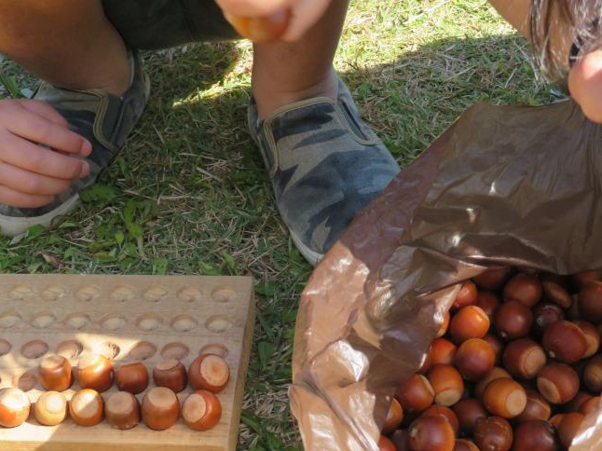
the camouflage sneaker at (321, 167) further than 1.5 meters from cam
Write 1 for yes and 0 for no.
0
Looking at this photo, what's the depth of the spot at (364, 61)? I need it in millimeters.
1136 millimeters
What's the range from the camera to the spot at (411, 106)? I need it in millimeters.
1076 millimeters
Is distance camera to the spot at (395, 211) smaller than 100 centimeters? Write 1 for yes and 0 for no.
1
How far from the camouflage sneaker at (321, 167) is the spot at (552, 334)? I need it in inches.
9.9 inches
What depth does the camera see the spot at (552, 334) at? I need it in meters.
0.789 meters
